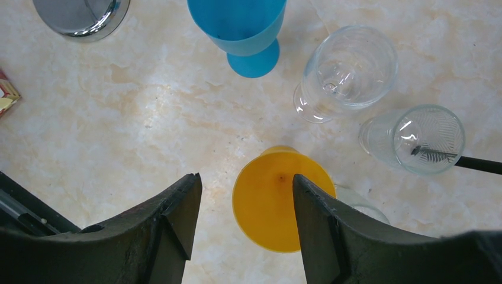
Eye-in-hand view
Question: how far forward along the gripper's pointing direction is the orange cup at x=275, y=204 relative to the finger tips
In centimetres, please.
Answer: 1.7 centimetres

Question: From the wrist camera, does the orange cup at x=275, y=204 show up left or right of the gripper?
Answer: right

